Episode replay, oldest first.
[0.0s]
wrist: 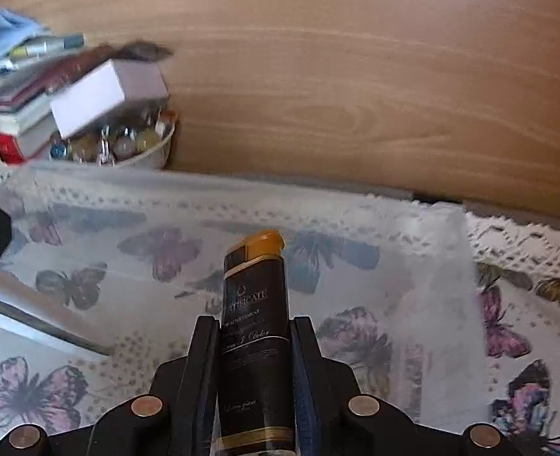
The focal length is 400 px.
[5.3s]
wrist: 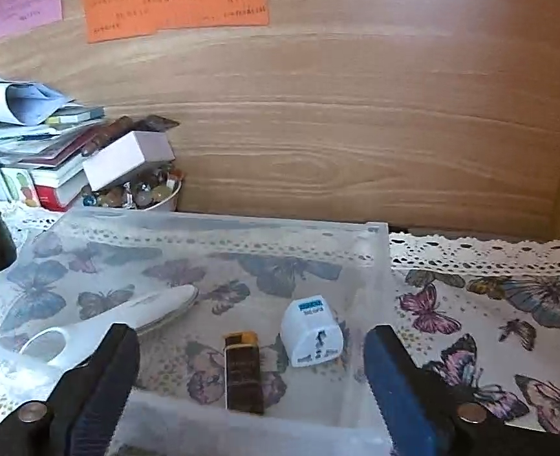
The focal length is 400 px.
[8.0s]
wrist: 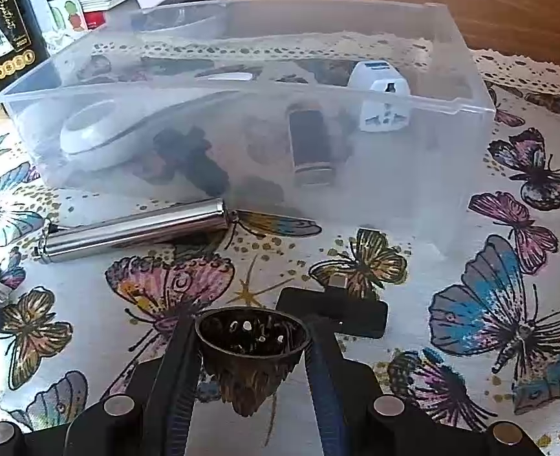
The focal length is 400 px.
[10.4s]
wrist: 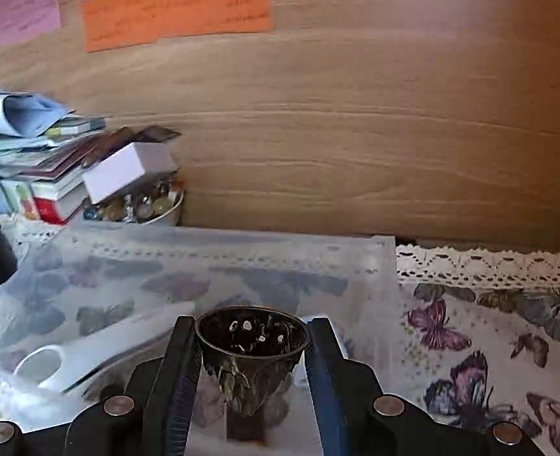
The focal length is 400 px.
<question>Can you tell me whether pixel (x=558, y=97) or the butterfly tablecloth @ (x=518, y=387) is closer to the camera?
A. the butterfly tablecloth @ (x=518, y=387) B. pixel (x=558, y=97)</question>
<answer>A. the butterfly tablecloth @ (x=518, y=387)</answer>
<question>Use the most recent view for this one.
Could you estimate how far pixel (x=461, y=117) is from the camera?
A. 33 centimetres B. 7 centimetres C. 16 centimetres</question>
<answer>A. 33 centimetres</answer>
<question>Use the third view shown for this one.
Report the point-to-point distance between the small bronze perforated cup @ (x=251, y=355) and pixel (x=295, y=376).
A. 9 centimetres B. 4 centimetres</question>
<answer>B. 4 centimetres</answer>
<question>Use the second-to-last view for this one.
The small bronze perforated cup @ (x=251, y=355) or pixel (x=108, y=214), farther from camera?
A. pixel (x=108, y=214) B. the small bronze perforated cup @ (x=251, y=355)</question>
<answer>A. pixel (x=108, y=214)</answer>
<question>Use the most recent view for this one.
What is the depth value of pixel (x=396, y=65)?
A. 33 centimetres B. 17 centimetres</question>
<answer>A. 33 centimetres</answer>
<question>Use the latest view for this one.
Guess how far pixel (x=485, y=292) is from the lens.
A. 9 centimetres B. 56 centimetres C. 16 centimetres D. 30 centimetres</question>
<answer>D. 30 centimetres</answer>
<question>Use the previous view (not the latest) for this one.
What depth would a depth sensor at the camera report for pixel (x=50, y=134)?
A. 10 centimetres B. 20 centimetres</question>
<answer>B. 20 centimetres</answer>
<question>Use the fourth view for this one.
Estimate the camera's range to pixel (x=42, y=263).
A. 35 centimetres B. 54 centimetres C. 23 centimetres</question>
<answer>A. 35 centimetres</answer>
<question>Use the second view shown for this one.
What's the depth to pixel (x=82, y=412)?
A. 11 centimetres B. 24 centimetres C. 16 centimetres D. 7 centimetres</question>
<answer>D. 7 centimetres</answer>
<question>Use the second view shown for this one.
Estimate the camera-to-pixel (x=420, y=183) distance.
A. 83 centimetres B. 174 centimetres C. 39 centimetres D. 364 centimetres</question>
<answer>C. 39 centimetres</answer>
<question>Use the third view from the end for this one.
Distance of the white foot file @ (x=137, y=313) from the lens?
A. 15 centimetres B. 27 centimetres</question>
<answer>B. 27 centimetres</answer>
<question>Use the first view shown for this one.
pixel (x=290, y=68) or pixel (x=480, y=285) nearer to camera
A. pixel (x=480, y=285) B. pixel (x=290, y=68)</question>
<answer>A. pixel (x=480, y=285)</answer>
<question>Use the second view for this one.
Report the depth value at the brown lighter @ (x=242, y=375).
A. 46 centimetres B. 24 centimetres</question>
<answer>B. 24 centimetres</answer>
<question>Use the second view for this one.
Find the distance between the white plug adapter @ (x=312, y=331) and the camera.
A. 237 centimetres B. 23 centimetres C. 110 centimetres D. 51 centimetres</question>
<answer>B. 23 centimetres</answer>
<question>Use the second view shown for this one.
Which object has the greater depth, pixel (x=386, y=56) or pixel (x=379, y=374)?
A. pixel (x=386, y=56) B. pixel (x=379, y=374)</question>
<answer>A. pixel (x=386, y=56)</answer>
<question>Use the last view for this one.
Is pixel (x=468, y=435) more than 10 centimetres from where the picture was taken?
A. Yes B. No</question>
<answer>B. No</answer>
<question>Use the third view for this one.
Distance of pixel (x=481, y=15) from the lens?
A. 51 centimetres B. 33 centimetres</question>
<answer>B. 33 centimetres</answer>
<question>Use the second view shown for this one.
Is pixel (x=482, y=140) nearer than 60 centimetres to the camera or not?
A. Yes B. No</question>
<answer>A. Yes</answer>
